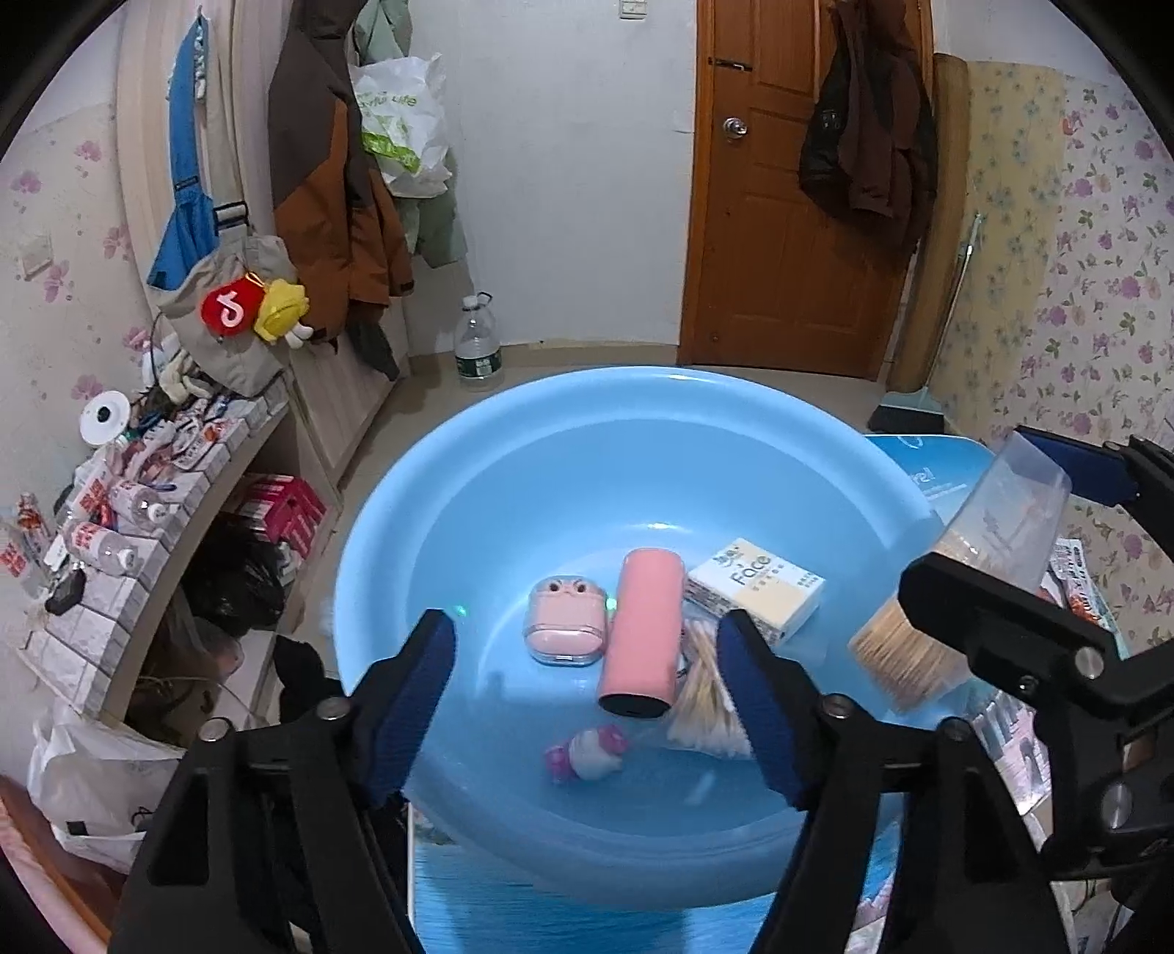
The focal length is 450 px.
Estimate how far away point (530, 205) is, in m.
1.215
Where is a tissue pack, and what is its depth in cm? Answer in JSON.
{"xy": [756, 588], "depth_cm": 21.8}
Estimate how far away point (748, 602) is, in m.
0.212
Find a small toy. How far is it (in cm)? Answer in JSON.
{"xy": [588, 753], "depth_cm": 17.4}
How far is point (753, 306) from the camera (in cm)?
144.2
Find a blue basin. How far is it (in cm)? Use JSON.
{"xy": [412, 544], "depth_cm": 18.6}
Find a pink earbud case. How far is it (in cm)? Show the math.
Pixel: (566, 621)
Edge pixels: (562, 666), (570, 575)
Size in the image = √((570 - 562)² + (666 - 575)²) = 91 px
True size ≈ 4.7 cm
Depth = focal length × true size / size in the image = 450 × 4.7 / 91 = 23.2 cm
